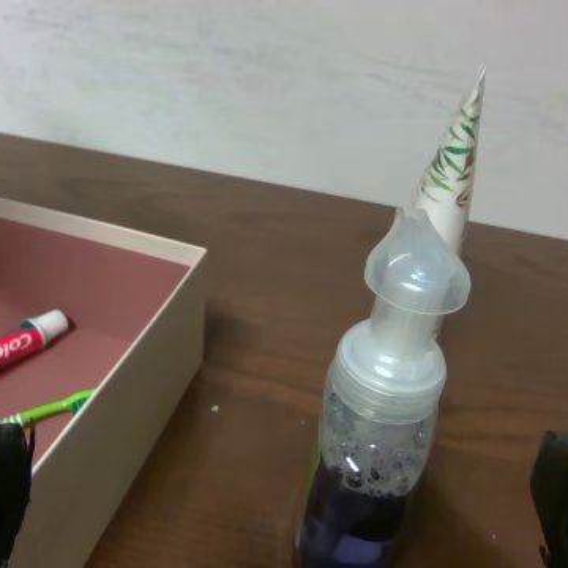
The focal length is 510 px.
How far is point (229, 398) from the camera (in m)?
0.33
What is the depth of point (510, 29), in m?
0.48
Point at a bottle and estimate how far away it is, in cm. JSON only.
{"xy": [387, 369], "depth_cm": 17.0}
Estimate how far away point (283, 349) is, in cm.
37.8
